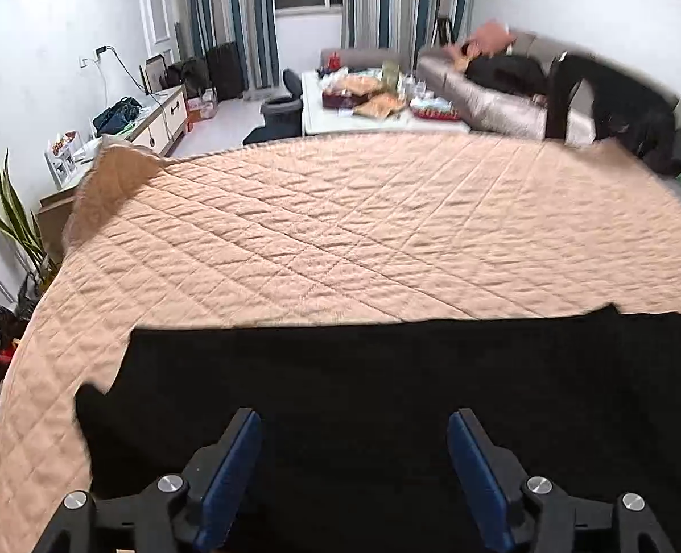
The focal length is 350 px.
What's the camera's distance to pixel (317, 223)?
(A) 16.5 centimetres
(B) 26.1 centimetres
(B)
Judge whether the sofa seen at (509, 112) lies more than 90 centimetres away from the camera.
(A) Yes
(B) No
(A)
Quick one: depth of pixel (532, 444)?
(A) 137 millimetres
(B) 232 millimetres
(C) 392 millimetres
(A)
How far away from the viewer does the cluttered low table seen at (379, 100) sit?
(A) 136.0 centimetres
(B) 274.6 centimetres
(A)
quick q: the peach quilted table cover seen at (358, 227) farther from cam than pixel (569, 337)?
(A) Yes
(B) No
(A)
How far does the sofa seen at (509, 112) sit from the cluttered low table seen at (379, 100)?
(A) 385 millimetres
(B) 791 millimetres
(B)
